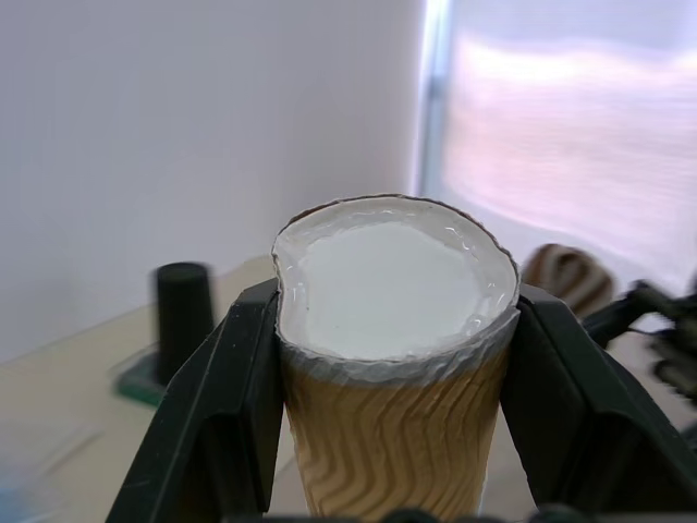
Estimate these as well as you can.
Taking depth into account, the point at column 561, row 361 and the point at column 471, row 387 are 0.015 m apart.
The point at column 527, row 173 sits 0.921 m from the camera.
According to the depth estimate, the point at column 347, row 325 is 0.076 m from the camera.
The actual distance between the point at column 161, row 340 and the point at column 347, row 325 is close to 0.425 m.
